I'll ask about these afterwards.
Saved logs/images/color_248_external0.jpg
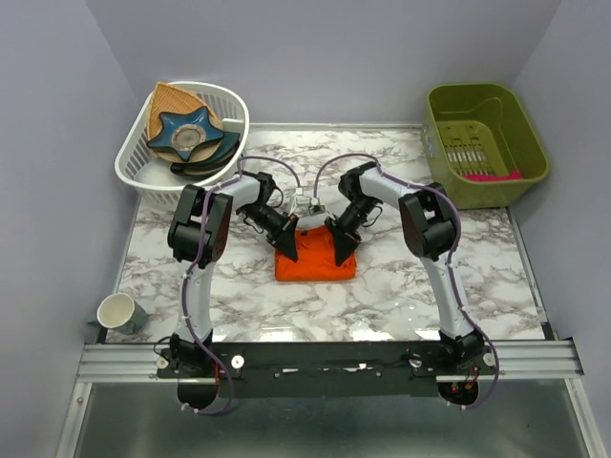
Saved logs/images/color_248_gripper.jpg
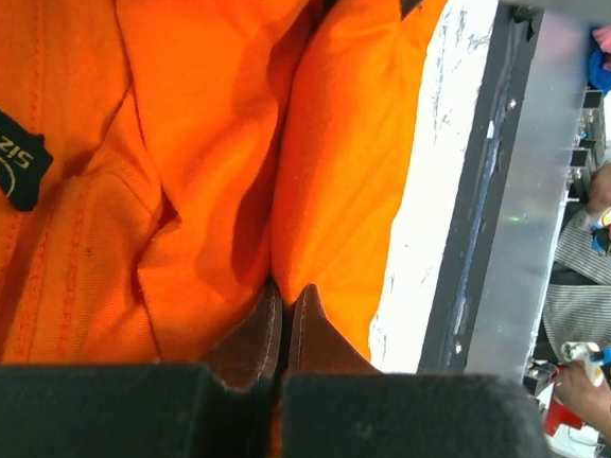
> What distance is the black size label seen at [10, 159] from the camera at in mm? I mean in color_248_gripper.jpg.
97
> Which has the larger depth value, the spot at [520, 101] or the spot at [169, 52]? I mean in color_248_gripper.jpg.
spot at [520, 101]
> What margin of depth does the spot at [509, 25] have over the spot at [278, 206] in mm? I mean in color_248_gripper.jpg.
239
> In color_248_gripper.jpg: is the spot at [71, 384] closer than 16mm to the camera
No
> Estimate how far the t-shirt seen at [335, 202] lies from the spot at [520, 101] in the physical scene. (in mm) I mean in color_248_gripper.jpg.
386
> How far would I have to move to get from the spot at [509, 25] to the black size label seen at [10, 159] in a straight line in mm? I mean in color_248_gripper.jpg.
408
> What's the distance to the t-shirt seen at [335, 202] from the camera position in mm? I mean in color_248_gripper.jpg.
130
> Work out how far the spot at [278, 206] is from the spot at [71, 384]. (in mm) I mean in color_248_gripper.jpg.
101
